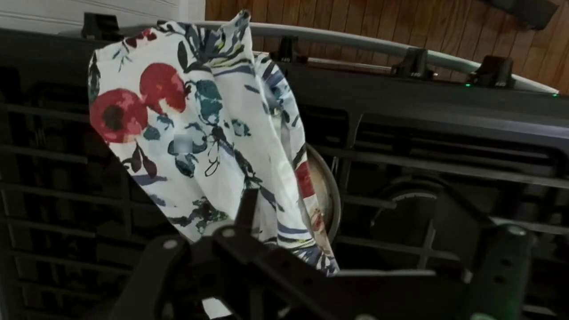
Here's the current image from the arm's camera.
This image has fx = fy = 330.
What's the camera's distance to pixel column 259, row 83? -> 29.7 centimetres from the camera.
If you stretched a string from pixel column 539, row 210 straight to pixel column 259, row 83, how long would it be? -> ~31.6 centimetres
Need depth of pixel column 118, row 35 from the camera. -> It's about 43.4 centimetres away.
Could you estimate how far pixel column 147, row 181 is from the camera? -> 30.7 centimetres.
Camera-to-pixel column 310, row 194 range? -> It's about 33.9 centimetres away.
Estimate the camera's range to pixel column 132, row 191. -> Looks like 39.2 centimetres.
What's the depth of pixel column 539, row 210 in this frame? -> 34.0 centimetres or so.
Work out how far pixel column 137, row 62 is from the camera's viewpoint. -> I'd estimate 30.4 centimetres.
